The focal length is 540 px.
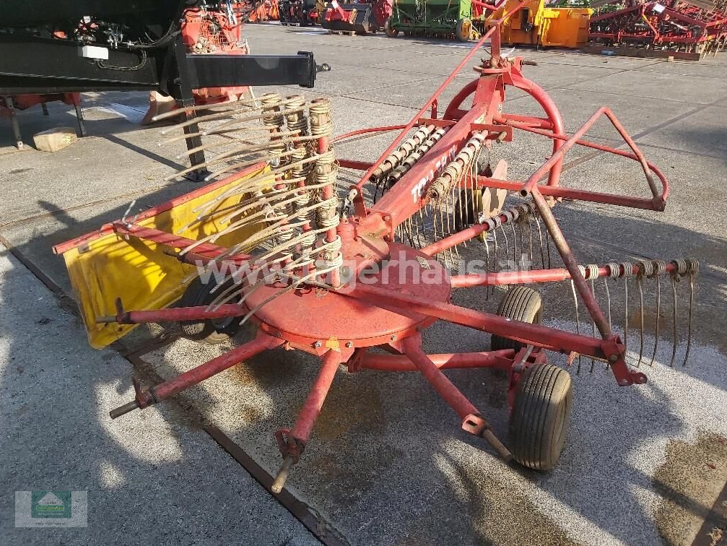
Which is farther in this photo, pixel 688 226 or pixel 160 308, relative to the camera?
pixel 688 226

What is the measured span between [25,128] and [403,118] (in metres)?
5.58

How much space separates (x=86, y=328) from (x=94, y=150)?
4655mm

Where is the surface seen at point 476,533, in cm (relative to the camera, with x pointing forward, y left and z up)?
(209, -44, -101)

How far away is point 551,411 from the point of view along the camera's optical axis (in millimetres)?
2133

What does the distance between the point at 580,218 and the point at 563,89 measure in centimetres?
599

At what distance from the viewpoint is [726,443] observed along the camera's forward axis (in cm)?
248

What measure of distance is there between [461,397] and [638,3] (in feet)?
47.4

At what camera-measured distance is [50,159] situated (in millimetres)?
6576

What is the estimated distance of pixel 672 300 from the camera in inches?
142

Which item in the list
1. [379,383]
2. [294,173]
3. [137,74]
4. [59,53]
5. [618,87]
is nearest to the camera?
[294,173]

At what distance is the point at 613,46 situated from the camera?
14.0 meters

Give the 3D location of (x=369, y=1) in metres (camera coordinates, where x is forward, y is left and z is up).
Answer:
(19.76, -0.24, 10.01)

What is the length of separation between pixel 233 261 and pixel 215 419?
0.79 m

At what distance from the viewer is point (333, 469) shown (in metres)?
2.37

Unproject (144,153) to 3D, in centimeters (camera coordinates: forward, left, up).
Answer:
(675, 275, 150)

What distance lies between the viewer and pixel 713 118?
7.75m

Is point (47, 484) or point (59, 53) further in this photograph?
point (59, 53)

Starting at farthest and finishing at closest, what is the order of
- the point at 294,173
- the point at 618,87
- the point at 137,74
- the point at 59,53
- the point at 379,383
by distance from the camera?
the point at 618,87, the point at 137,74, the point at 59,53, the point at 379,383, the point at 294,173

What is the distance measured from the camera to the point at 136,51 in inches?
165

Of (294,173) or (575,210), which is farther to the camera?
(575,210)

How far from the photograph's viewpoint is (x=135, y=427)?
8.57ft

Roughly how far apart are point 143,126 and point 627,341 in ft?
23.7
